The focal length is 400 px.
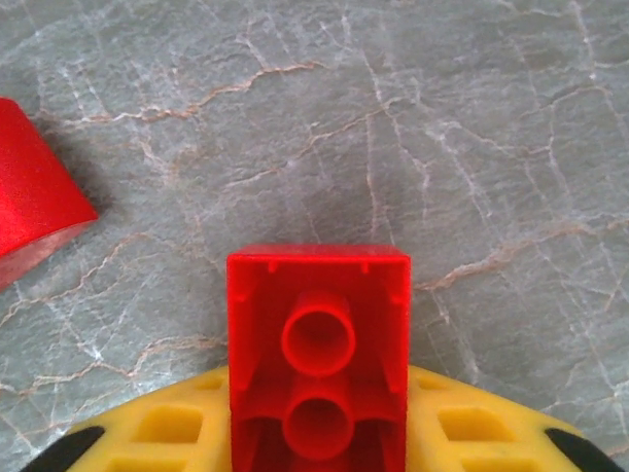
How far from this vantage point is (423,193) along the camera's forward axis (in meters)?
0.090

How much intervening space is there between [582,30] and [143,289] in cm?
11.4

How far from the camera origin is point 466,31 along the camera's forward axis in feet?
0.282

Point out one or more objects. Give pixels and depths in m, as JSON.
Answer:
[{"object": "red brick", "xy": [318, 329], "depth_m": 0.075}]

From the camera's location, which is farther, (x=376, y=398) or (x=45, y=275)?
(x=45, y=275)

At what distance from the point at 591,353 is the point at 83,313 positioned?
119 mm

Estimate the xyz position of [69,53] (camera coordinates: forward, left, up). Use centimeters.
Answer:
(9.1, 5.6, 4.1)

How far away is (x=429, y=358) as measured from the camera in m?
0.093

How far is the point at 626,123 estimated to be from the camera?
0.086 meters

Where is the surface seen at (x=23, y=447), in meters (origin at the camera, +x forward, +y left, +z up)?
(0.100, 0.072, -0.052)

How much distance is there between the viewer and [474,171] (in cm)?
8.9

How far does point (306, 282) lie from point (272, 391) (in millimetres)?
21

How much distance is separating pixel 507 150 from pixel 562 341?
0.150 feet

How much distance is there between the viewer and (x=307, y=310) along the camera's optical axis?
6.7cm

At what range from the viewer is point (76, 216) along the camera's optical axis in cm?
8.6

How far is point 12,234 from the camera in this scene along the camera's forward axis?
0.253ft

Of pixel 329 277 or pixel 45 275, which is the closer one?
pixel 329 277

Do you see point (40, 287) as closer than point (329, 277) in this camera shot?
No
